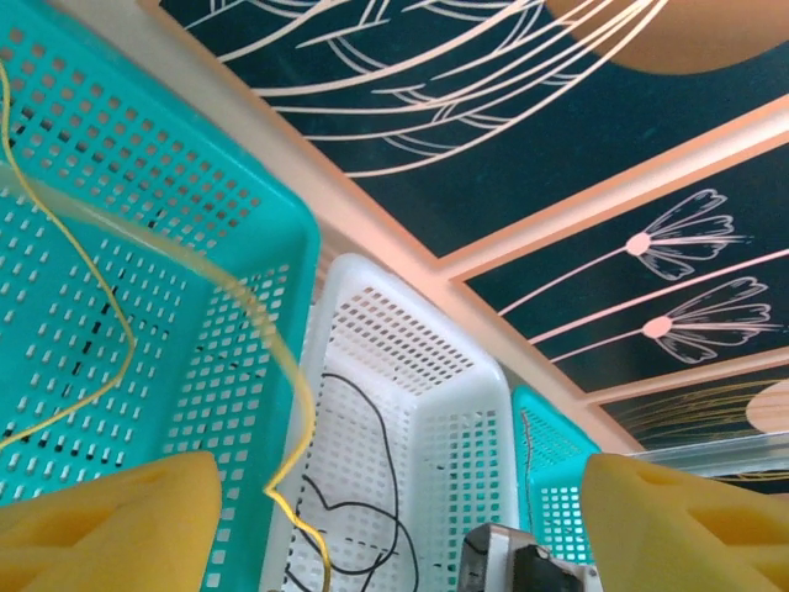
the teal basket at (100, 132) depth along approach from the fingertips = 0.254 meters
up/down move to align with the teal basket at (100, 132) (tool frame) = up: 0.030 meters
